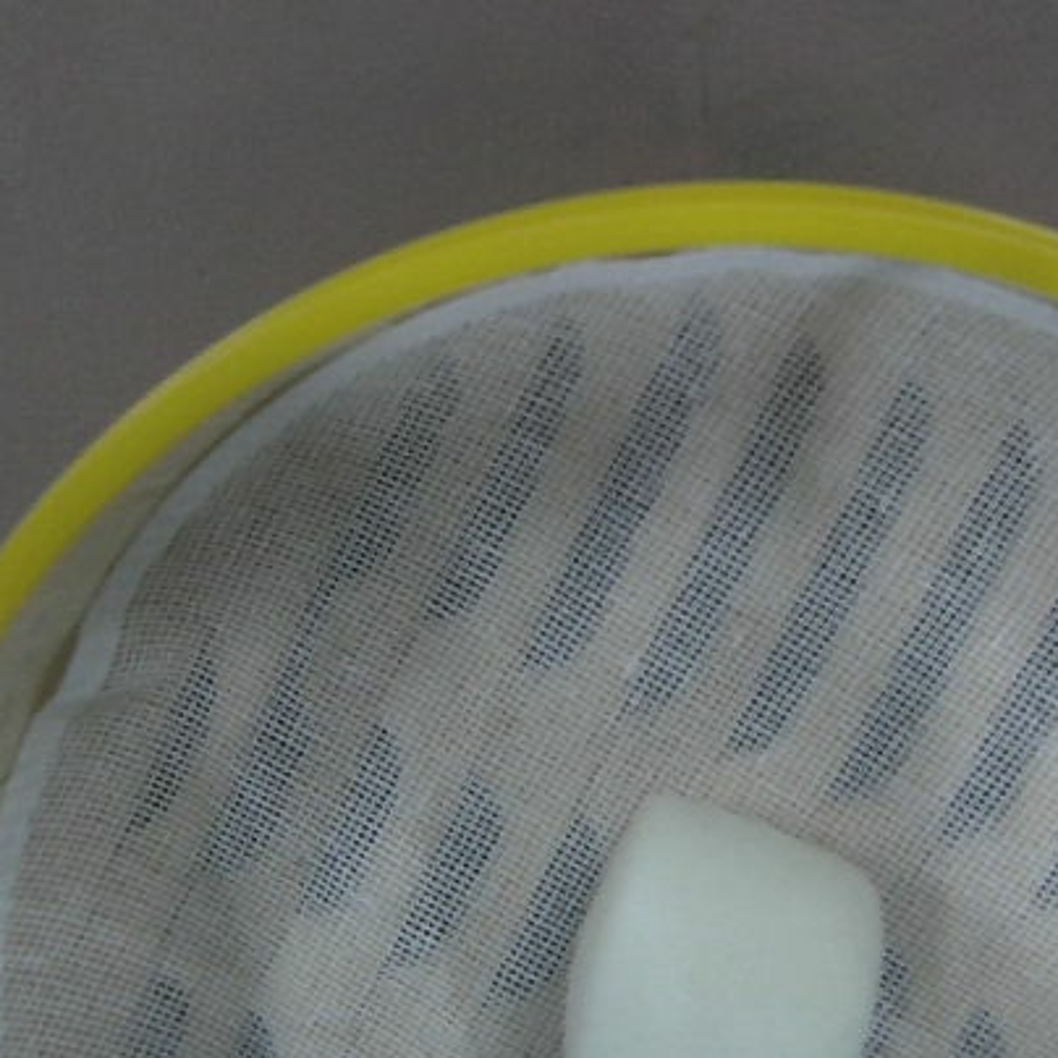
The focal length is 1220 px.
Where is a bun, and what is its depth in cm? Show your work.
Location: (721, 983)
Edges: (574, 953), (881, 953)
Size in pixels = 881 - 574 = 307 px
Physical size ≈ 3.9 cm
Distance = focal length · physical size / size in pixels = 1220 · 3.9 / 307 = 15.5 cm
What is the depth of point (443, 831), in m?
0.174
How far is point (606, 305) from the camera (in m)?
0.152
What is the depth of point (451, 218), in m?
0.186
